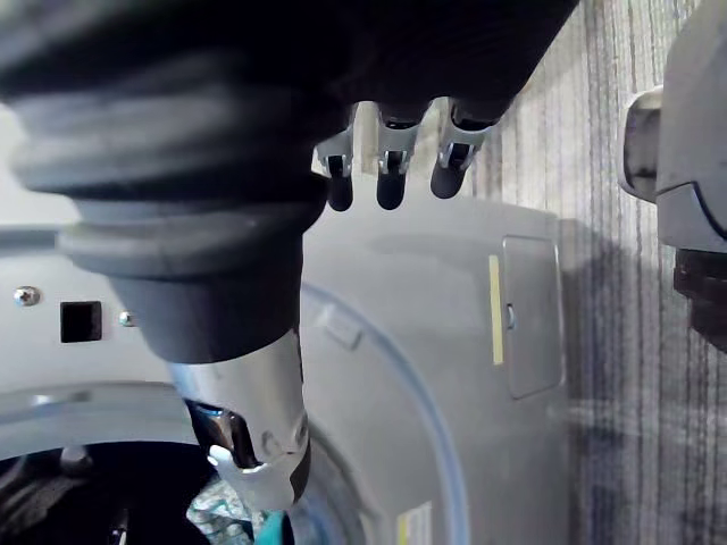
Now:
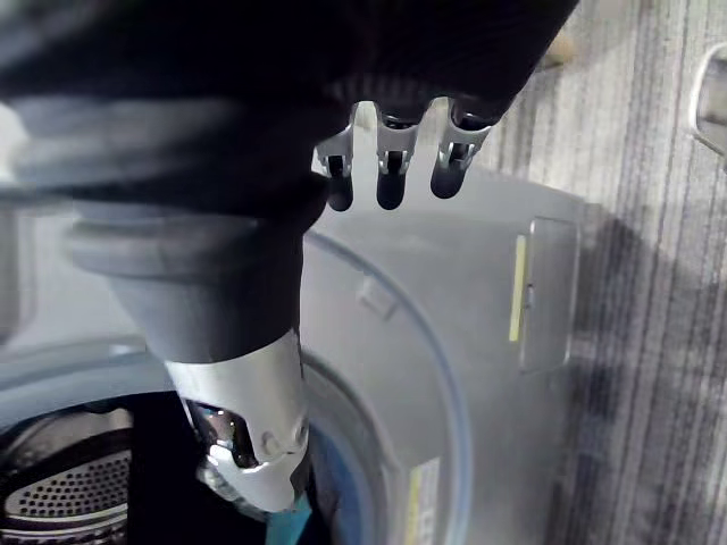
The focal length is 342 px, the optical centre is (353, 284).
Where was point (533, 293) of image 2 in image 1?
[513, 313]
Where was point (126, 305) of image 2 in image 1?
on the gripper
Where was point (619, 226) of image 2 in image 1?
[597, 239]
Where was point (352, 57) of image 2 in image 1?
on the gripper
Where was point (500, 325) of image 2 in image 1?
[483, 348]
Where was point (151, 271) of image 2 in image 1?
on the gripper
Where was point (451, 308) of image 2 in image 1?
[425, 333]
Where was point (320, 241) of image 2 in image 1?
hidden
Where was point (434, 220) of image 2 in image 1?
[396, 244]
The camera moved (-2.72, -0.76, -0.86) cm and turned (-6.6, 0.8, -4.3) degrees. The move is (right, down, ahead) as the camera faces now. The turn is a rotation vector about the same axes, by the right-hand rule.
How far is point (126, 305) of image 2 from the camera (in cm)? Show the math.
Match in image 1: it moves with the camera, so can't triangulate
Estimated depth ≈ 5.9 cm
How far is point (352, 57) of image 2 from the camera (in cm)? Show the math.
Match in image 1: it moves with the camera, so can't triangulate
Estimated depth ≈ 4.9 cm
